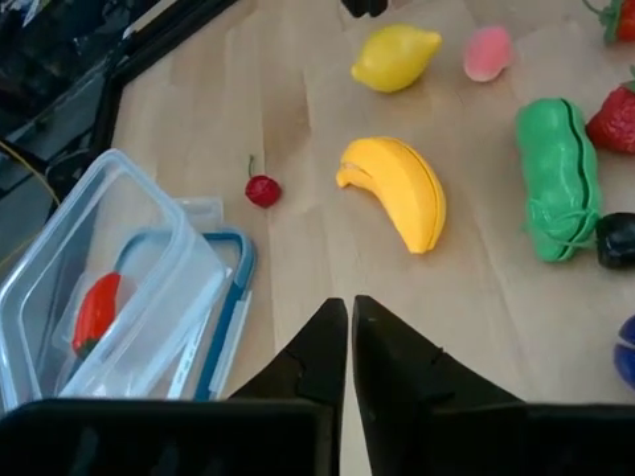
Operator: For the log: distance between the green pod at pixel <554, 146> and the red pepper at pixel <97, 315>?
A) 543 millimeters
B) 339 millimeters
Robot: B) 339 millimeters
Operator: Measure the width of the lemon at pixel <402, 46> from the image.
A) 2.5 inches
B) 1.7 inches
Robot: B) 1.7 inches
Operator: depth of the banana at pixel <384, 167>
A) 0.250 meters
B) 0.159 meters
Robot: A) 0.250 meters
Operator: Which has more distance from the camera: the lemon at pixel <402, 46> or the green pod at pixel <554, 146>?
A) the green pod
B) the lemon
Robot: B) the lemon
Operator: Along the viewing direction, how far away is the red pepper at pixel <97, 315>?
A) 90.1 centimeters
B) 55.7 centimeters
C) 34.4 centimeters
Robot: C) 34.4 centimeters
